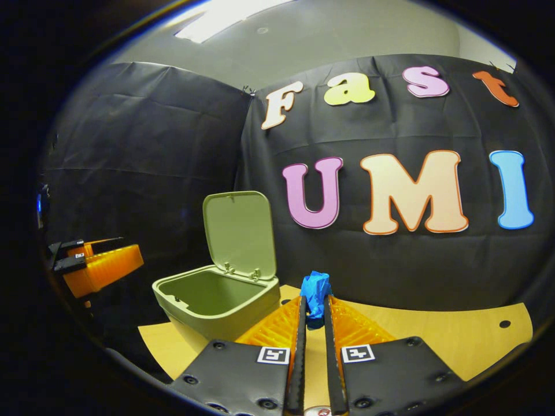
> please estimate depth for the green bin seen at <216, 297>
Reply in plain English.
About 40.7 centimetres.
> What's the distance to point <389, 281> from the camera position? Reply in plain English.
52.0 centimetres or so.
> Identify the one closer to the camera: point <226, 303> or point <337, 219>. Reply in plain English.
That's point <226, 303>.
> Is point <313, 301> further away from the camera than point <319, 151>? Reply YES or NO.
NO
> Who's closer to the camera, point <166, 232> or point <262, 231>? Reply in plain English.
Should be point <262, 231>.
> How far is it from point <226, 303> over to the green bin seen at <216, 297>? Reply in plain English.
Roughly 3.7 centimetres in a straight line.
